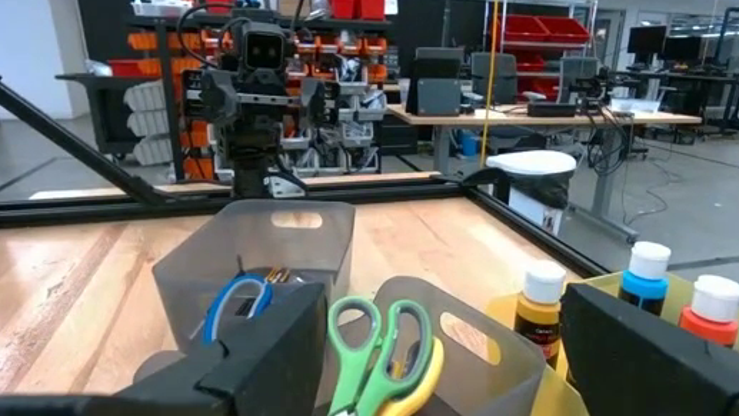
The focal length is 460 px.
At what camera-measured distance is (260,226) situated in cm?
54.5

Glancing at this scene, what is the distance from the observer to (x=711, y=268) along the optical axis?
8.251ft

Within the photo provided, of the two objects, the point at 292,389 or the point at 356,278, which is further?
the point at 356,278

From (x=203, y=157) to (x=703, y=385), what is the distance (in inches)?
113.33

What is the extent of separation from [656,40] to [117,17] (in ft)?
14.244

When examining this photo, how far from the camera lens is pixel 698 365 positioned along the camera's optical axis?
0.063 m

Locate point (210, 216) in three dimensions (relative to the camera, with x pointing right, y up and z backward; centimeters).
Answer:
(-24.0, -1.4, -72.3)

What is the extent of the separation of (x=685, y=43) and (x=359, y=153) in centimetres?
391.6

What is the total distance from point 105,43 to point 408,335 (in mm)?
3994

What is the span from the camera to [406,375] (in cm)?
29.8

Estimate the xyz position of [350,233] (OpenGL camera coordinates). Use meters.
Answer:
(-0.019, -0.028, -0.501)

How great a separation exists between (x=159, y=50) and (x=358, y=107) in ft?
3.660

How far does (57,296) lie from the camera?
489mm

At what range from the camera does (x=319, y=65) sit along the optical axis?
7.938ft

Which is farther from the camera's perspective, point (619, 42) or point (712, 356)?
point (619, 42)

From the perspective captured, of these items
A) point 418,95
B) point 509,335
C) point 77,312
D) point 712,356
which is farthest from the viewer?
point 418,95

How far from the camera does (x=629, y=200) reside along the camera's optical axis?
3600mm

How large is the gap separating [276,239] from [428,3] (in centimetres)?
430.2

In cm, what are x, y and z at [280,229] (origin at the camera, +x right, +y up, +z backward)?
(-10.2, -2.5, -54.7)

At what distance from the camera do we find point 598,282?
375 millimetres

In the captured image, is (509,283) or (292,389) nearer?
(292,389)

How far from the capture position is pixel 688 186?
3.998 meters

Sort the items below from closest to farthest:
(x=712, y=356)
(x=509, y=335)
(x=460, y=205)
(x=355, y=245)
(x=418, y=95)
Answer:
(x=712, y=356) → (x=509, y=335) → (x=355, y=245) → (x=460, y=205) → (x=418, y=95)
